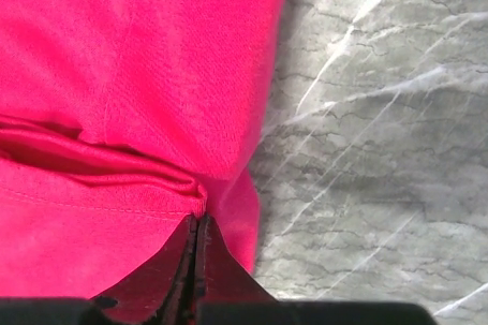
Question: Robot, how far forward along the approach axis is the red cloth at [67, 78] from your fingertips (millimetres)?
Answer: Around 48 mm

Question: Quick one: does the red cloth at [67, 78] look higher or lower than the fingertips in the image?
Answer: Higher

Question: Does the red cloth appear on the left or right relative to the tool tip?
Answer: Left

